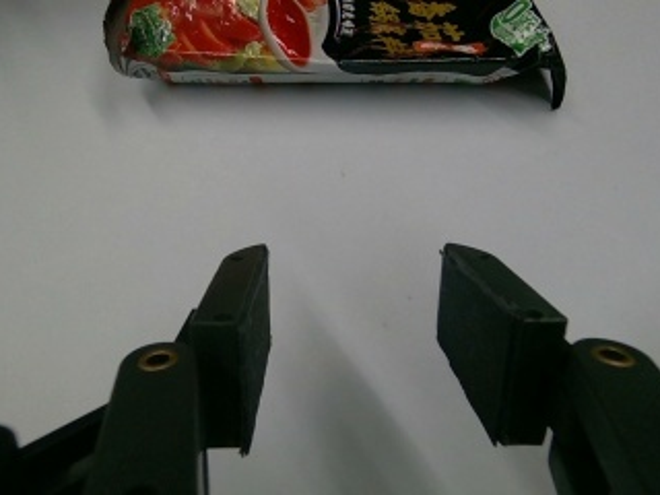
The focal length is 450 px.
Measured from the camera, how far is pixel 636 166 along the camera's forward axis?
191mm

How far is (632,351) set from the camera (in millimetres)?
69

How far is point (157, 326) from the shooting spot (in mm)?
147

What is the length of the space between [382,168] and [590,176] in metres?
0.09

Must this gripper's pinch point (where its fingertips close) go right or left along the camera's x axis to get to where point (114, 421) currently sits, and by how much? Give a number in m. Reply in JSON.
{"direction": "left", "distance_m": 0.033}

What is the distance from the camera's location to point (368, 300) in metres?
0.15

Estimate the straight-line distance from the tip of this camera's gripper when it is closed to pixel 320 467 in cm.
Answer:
5.5

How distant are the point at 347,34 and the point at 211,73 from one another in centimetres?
6.6

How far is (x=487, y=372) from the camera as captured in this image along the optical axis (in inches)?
3.12

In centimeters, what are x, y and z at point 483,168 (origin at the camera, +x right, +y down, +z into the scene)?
(6.4, -3.3, 18.9)

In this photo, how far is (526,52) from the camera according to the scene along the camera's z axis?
0.19 m

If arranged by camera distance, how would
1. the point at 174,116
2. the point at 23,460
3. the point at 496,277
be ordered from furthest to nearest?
the point at 174,116
the point at 496,277
the point at 23,460

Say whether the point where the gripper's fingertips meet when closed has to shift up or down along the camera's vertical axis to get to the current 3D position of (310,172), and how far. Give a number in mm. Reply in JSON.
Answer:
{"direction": "up", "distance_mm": 38}

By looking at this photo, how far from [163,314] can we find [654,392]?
0.437 ft

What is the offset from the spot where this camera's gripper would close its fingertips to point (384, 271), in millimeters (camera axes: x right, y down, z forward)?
(14, 2, 47)

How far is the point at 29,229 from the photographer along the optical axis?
169mm

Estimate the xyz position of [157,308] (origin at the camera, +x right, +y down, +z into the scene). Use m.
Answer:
(-0.059, 0.021, 0.151)

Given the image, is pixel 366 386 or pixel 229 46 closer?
pixel 366 386

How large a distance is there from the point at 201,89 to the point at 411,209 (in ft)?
0.40

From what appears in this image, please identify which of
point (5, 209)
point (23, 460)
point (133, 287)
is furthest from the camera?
point (5, 209)

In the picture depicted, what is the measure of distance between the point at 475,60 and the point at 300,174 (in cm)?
9.3

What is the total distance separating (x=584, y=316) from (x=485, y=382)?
0.09 metres

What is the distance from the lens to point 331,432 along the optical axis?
0.420 ft

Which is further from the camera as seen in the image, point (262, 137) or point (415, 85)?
point (415, 85)

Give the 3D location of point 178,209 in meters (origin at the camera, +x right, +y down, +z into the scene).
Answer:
(-0.060, -0.015, 0.176)

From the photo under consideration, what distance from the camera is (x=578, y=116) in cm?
20.9

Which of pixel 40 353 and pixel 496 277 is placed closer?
pixel 496 277
